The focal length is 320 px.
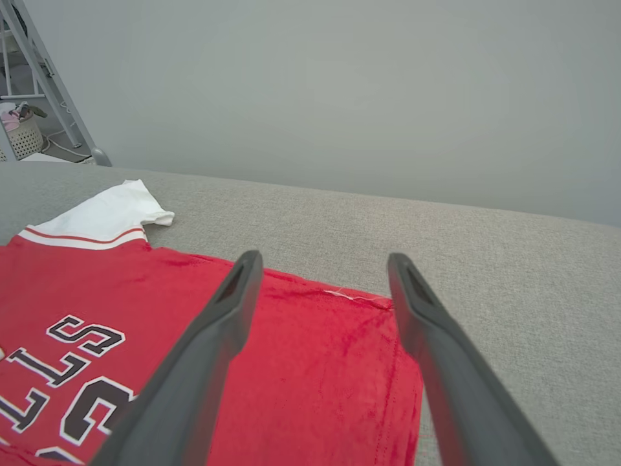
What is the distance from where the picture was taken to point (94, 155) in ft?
2.65

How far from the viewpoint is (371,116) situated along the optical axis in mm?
518

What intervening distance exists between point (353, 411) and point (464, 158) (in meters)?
0.45

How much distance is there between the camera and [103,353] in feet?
0.80

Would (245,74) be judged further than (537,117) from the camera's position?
Yes

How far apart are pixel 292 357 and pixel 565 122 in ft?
1.64

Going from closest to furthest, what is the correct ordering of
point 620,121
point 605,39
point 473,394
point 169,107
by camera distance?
1. point 473,394
2. point 605,39
3. point 620,121
4. point 169,107

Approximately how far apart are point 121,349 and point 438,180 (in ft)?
1.71

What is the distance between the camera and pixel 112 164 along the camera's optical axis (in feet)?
2.71

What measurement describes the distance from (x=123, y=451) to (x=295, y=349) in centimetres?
20.1

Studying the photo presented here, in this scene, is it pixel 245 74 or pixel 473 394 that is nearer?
pixel 473 394

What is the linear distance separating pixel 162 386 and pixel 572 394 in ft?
0.91

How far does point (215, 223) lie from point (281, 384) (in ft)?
0.67

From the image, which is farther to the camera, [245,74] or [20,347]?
[245,74]

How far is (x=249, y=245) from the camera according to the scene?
1.101ft

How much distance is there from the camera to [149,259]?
31.8 centimetres

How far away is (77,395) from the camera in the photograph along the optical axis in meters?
0.22

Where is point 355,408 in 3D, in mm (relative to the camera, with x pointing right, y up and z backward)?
(30, -117, -211)

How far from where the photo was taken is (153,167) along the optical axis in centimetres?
77.8

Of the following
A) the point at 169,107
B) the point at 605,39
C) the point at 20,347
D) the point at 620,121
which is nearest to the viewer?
the point at 20,347

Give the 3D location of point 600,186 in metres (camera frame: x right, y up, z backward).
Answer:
(0.460, 0.074, -0.485)

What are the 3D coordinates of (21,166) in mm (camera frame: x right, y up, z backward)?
(-488, 113, -519)

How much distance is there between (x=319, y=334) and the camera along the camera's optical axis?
0.25m
